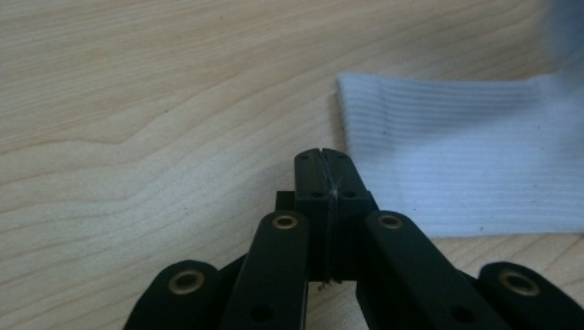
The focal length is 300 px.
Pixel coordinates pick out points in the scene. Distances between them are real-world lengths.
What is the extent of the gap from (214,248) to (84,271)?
1.77 inches

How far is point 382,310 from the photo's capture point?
0.209 feet

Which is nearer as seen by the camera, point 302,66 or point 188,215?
point 188,215

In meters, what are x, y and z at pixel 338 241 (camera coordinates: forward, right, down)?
(0.077, 0.012, 0.020)

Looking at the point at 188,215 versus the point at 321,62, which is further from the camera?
the point at 321,62

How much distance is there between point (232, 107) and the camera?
0.132 meters

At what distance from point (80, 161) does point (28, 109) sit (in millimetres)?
37

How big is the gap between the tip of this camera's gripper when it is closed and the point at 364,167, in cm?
2.3

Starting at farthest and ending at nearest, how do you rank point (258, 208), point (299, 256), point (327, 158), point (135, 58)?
point (135, 58), point (258, 208), point (327, 158), point (299, 256)

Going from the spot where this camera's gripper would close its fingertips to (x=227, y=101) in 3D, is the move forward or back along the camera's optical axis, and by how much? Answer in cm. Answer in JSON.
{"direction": "forward", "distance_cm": 1.9}

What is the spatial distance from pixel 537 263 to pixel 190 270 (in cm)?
12.6

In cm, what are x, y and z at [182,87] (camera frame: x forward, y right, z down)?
(13.5, -4.9, -3.5)

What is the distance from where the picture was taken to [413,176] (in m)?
0.121

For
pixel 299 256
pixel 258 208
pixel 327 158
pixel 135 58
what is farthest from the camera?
pixel 135 58

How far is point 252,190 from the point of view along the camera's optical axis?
0.118m

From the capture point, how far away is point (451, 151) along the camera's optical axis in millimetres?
125

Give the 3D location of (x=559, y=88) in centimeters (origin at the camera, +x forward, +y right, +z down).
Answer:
(14.1, 12.7, -3.7)

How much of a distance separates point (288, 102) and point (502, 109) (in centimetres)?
9.7

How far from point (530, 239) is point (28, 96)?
0.710 ft

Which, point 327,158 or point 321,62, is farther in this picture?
point 321,62

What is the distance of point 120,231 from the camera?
0.110 meters

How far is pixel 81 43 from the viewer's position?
0.141 metres

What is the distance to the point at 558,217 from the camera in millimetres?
117

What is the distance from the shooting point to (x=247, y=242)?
11.0 centimetres

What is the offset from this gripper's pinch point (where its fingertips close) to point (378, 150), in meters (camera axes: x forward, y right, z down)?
(0.011, 0.026, -0.014)

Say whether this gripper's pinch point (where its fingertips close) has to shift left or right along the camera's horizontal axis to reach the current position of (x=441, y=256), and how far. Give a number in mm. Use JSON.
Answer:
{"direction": "right", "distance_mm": 20}

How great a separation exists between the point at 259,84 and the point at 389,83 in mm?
59
